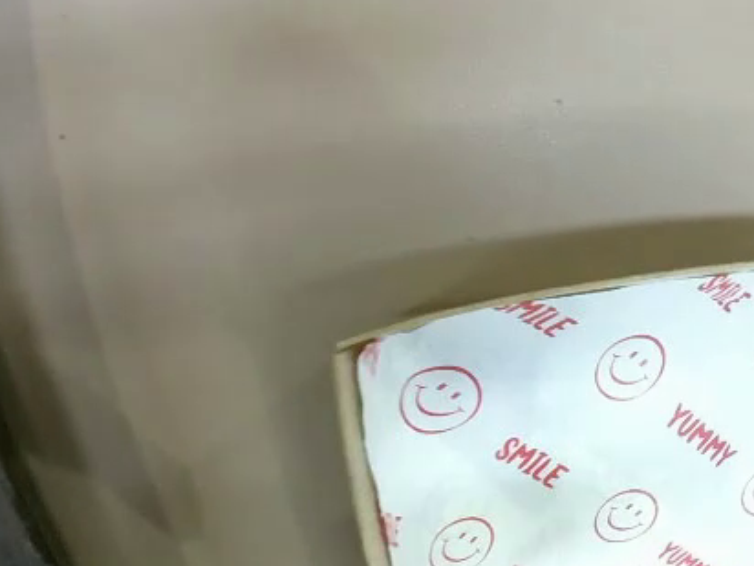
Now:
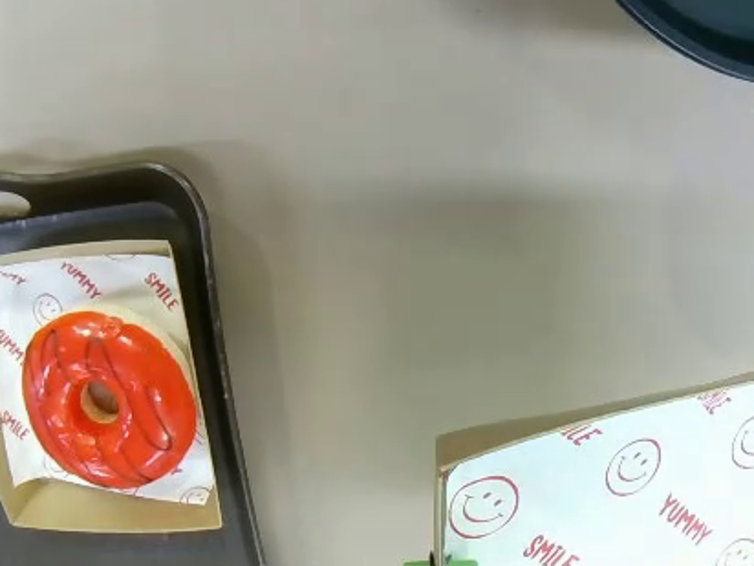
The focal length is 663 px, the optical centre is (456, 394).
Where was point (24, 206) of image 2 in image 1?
out of view
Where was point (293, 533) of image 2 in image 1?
[99, 377]
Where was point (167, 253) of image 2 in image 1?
out of view
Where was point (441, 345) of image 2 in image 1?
out of view
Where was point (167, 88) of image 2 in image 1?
out of view
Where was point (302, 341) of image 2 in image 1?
out of view
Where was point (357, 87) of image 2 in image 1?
out of view
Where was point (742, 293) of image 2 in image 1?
out of view
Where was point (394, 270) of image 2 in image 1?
out of view
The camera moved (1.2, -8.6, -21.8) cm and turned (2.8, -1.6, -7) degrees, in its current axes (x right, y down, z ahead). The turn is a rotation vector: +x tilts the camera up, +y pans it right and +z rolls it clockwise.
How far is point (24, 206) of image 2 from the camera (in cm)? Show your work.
Same point in image 1: out of view, so can't triangulate
Depth by eye ~ 27.6 cm
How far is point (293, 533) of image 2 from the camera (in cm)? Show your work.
Same point in image 1: (99, 377)
Lens distortion: too large to triangulate
Depth by eye ~ 36.3 cm
